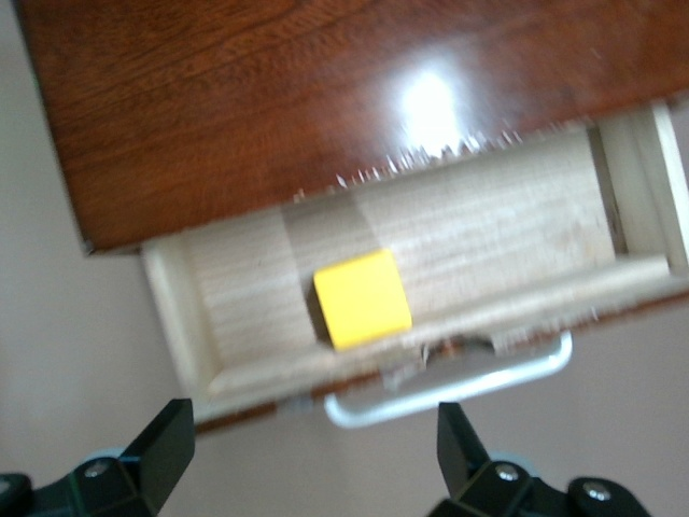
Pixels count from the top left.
Does the end effector have to travel left to line up with the yellow block? (yes/no)

No.

How far am I from the handle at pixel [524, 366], measured at the fingertips? No need to be exact. Tell me briefly.

Measured from the fingertips, the handle is 7 inches away.

Camera-to-yellow block range? No need to be exact. Answer in a sentence.

The yellow block appears at a camera distance of 10 inches.

